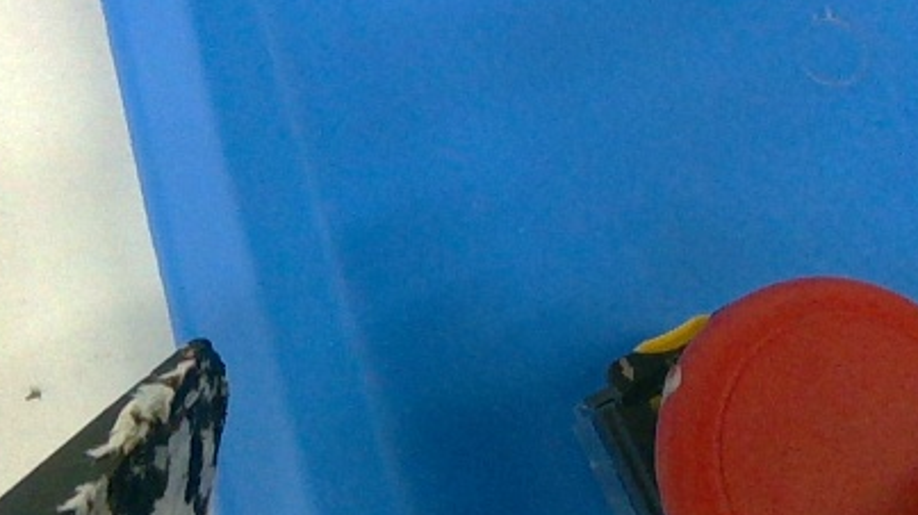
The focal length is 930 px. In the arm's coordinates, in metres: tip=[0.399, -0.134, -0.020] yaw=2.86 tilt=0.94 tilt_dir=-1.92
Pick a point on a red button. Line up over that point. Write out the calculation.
Red button: pixel (843, 470)
Where the gripper would land: (560, 442)
Gap right in the image ≈ 0.021 m
Gap up in the image ≈ -0.011 m
Image right, in the arm's axes = (cos(yaw), sin(yaw)) = (cos(2.86), sin(2.86)) = (-0.961, 0.278)
Image up, in the arm's axes = (-sin(yaw), cos(yaw)) = (-0.278, -0.961)
Move = gap right × image right + gap up × image up = 0.021 × (-0.961, 0.278) + (-0.011) × (-0.278, -0.961) = (-0.017, 0.016) m
Target = tip + move = (0.399, -0.134) + (-0.017, 0.016) = (0.382, -0.118) m
Length of the move = √((-0.017)² + 0.016²) = 0.023 m
Lined up before moving (within 0.02 m)? 0.023 ≥ 0.02, so no
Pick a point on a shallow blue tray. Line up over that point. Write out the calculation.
Shallow blue tray: pixel (468, 48)
Where the gripper would land: (560, 442)
Gap right in the image ≈ -0.016 m
Gap up in the image ≈ 0.078 m
Image right, in the arm's axes = (cos(yaw), sin(yaw)) = (cos(2.86), sin(2.86)) = (-0.961, 0.278)
Image up, in the arm's axes = (-sin(yaw), cos(yaw)) = (-0.278, -0.961)
Move = gap right × image right + gap up × image up = -0.016 × (-0.961, 0.278) + 0.078 × (-0.278, -0.961) = (-0.006, -0.079) m
Target = tip + move = (0.399, -0.134) + (-0.006, -0.079) = (0.393, -0.213) m
Length of the move = √((-0.006)² + (-0.079)²) = 0.079 m
Lined up before moving (within 0.02 m)? 0.079 ≥ 0.02, so no
